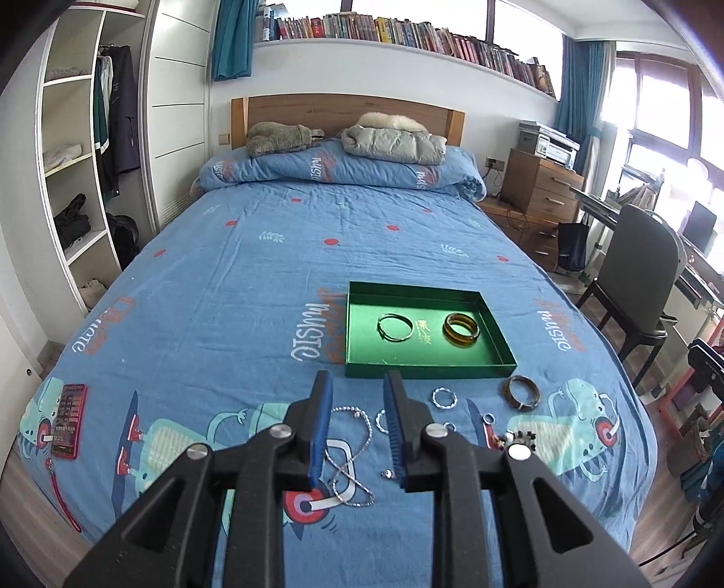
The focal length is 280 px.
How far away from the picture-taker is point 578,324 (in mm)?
589

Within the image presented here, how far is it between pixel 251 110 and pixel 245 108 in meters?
0.048

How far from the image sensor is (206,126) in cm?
144.1

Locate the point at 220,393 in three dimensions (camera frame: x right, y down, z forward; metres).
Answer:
(-0.212, 0.136, 0.375)

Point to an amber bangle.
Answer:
[462, 329]

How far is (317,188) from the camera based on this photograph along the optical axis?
4.103 ft

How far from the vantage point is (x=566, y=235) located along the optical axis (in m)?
1.483

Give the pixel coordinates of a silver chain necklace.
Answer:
(355, 457)

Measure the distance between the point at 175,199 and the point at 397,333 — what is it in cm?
156.7

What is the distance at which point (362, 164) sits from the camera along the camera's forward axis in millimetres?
1276

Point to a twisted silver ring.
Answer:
[444, 398]

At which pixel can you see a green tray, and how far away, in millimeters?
(362, 316), 534 millimeters

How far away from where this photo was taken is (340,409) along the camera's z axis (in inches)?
14.95

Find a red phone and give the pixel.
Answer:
(69, 421)

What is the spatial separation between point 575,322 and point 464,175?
3.470ft

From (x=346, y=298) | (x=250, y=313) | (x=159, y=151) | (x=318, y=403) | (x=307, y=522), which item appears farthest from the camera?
(x=159, y=151)

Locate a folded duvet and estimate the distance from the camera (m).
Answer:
[340, 169], 1.272 m

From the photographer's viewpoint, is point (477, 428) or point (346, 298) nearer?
point (477, 428)

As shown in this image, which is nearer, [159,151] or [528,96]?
[159,151]

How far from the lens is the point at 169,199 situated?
4.095 ft

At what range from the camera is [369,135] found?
1.217 metres

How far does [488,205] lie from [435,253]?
111.7cm

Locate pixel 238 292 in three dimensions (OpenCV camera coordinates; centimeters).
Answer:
(-26.1, -2.6, 56.5)
